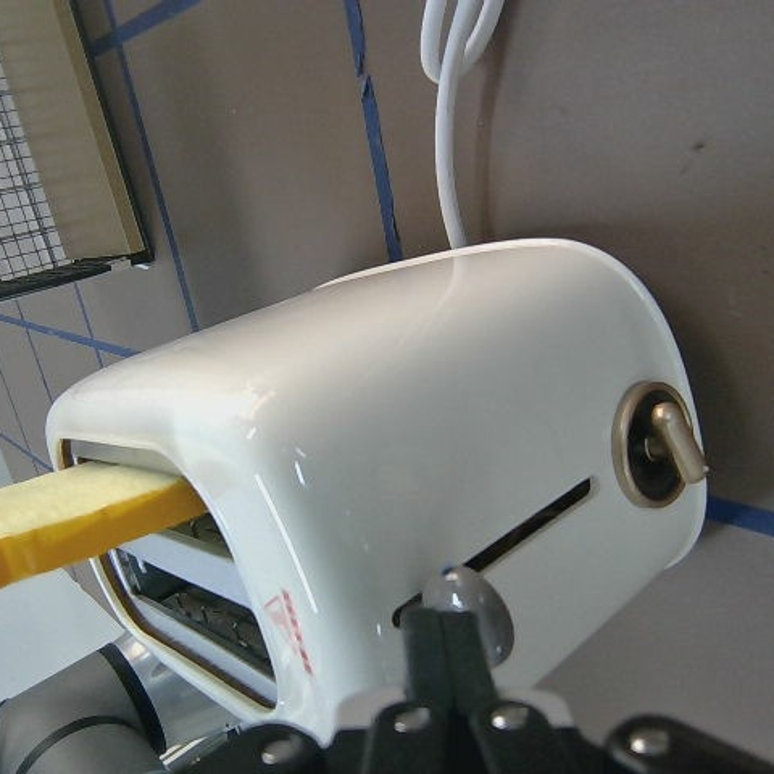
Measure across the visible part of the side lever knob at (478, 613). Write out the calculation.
Real span ≈ 2.2 cm
Opposite edges: (437, 577), (513, 644)
Apparent span = √((513 - 437)² + (644 - 577)²) = 101 px
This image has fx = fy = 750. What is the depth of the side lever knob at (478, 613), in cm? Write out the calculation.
Depth = focal length · real span / apparent span = 750 · 2.2 / 101 = 16.3 cm
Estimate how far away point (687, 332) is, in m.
0.26
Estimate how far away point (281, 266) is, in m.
0.44
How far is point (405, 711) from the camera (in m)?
0.11
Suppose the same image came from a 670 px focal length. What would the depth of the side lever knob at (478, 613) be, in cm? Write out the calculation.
Depth = focal length · real span / apparent span = 670 · 2.2 / 101 = 14.6 cm
